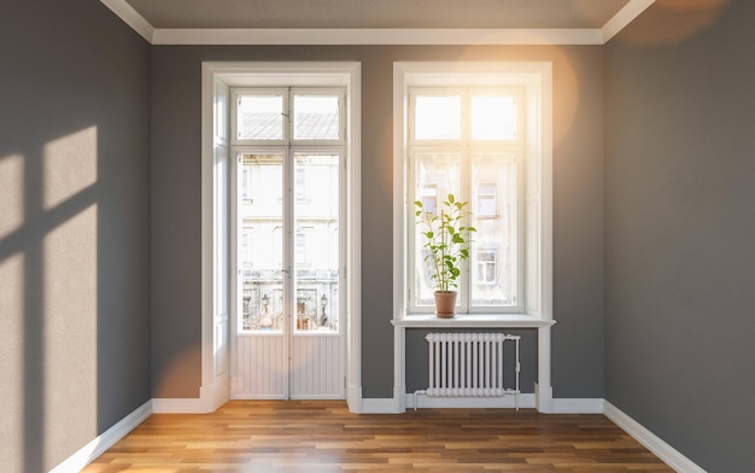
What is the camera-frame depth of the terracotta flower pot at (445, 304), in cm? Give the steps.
Opposite edges: (445, 290), (445, 318)
True size across the view ≈ 22.7 cm
Apparent size = 318 − 290 = 28 px
Focal length ≈ 540 px
Distance from the camera = focal length × true size / apparent size = 540 × 22.7 / 28 = 437.8 cm
